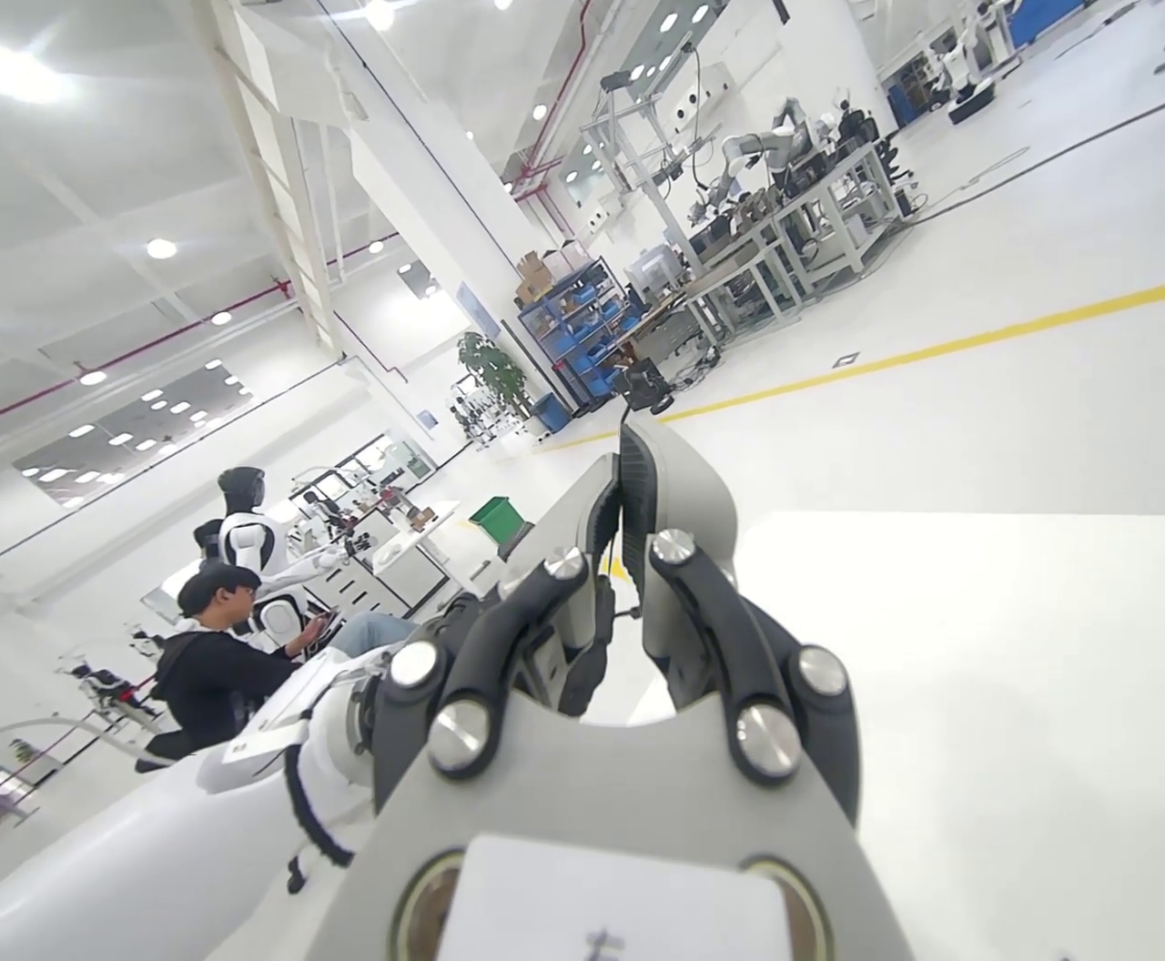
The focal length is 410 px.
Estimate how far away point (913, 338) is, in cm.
205.4
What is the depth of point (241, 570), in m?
1.862
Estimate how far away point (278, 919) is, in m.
1.452
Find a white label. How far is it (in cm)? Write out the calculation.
Location: (528, 899)
Edges: (454, 898), (782, 898)
Size in the image = 782 − 454 = 328 px
Actual size ≈ 3.5 cm
Distance from the camera = focal length × actual size ÷ size in the image = 410 × 3.5 ÷ 328 = 4.4 cm
